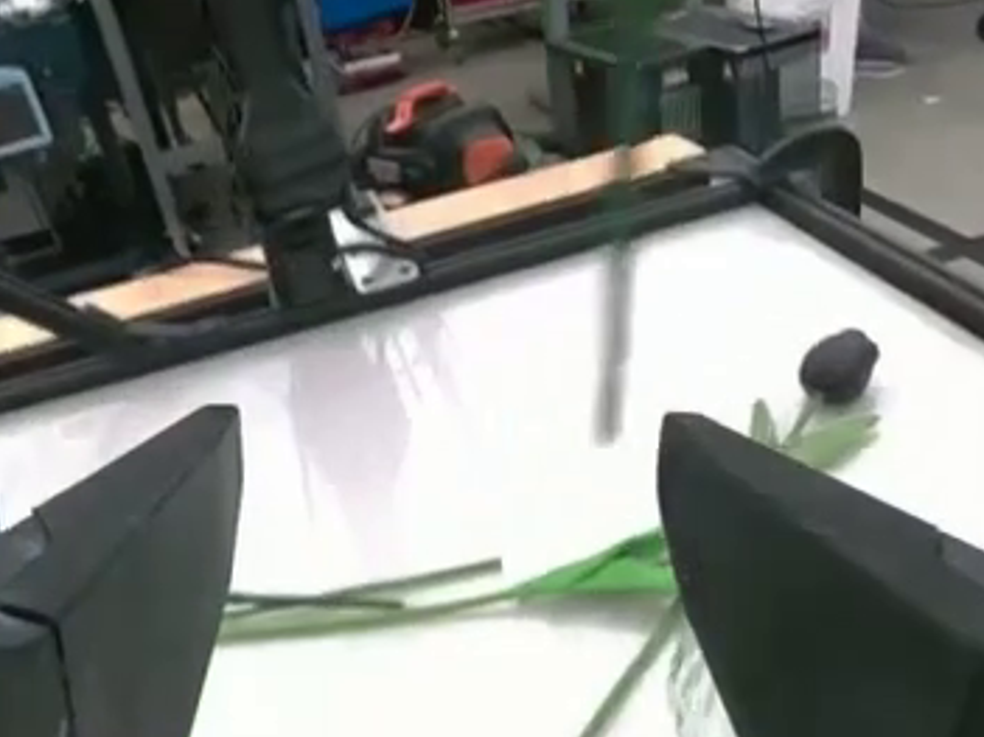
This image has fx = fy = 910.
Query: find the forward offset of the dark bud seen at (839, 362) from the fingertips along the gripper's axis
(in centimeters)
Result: 34.4 cm.
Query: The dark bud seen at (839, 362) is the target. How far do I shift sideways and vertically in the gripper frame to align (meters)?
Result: Shift 0.241 m to the right and 0.155 m down.
